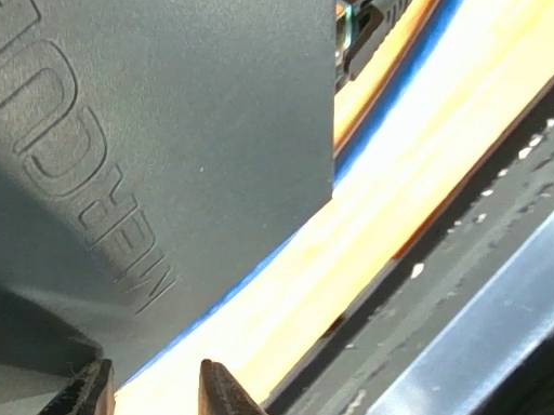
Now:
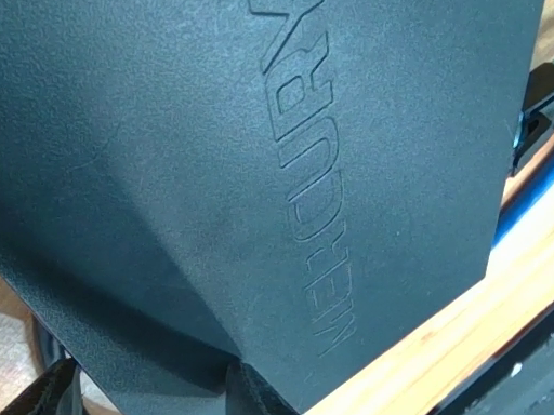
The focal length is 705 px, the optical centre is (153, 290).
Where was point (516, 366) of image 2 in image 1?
[417, 267]
